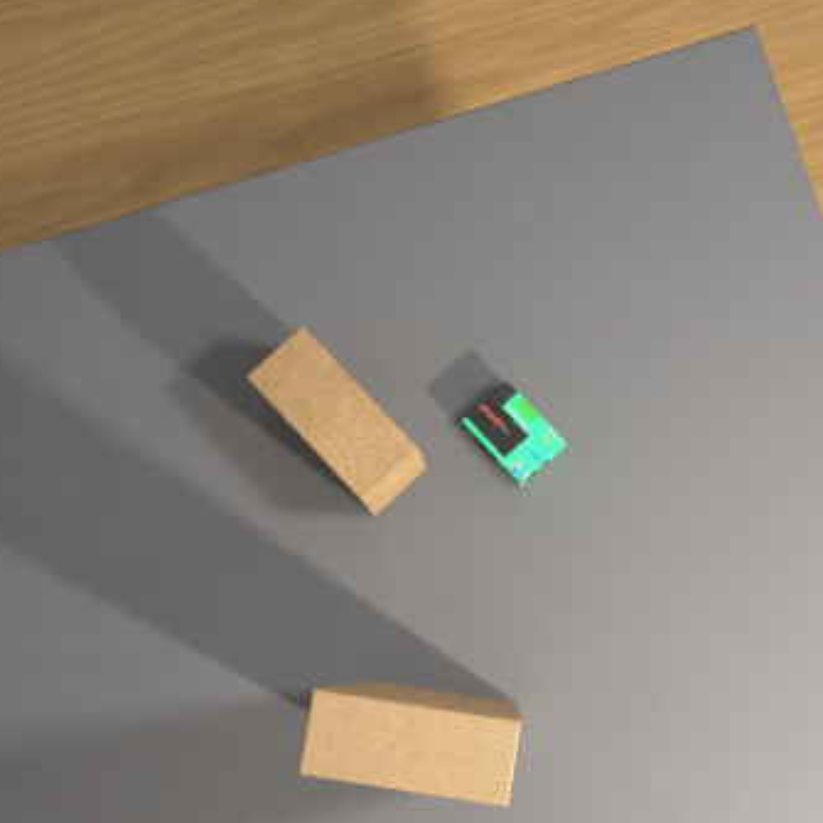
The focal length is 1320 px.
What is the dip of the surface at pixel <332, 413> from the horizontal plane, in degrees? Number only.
0
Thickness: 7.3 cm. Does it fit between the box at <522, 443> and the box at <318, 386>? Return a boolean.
False
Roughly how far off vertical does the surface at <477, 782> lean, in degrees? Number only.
90
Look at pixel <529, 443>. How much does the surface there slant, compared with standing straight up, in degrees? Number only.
90
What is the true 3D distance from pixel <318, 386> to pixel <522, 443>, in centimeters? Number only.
13.6
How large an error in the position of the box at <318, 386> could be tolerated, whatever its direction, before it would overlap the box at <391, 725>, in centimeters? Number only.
10.3
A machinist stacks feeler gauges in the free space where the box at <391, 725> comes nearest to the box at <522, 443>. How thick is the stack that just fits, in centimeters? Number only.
13.4
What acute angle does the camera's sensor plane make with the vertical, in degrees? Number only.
78
